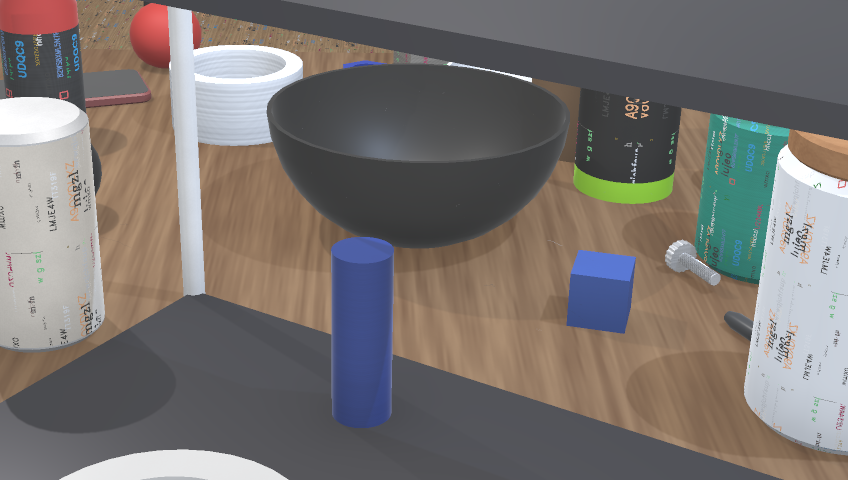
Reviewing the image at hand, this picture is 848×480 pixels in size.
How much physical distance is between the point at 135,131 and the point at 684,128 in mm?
427

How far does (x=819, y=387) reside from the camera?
614 mm

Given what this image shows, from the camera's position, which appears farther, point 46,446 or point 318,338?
point 318,338

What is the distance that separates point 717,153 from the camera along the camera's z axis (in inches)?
30.72

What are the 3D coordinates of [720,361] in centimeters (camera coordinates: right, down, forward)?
(15.9, 6.5, 70.8)

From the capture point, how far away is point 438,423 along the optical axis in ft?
2.081

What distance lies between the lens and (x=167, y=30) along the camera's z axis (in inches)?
44.02

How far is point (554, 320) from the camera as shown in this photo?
74.6 centimetres

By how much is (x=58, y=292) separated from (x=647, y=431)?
12.11 inches

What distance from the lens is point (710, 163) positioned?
0.790 meters

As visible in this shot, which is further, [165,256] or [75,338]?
[165,256]

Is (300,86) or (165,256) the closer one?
(165,256)

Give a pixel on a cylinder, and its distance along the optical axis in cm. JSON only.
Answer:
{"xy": [362, 331], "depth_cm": 60.7}

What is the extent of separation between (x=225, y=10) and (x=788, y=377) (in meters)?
0.417

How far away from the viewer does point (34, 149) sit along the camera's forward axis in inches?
25.56

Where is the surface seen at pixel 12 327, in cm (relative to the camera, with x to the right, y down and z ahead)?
(-21.4, 4.5, 68.8)

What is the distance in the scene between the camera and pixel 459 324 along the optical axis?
0.739m

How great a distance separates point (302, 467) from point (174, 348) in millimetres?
130
